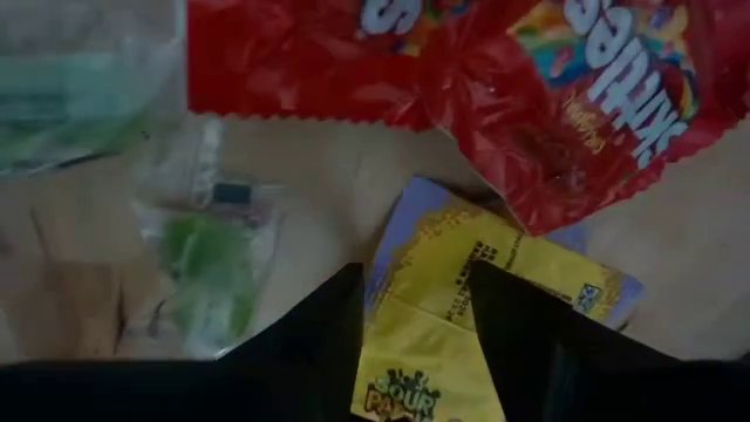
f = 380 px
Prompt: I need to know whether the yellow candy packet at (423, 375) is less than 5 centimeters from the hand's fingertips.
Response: yes

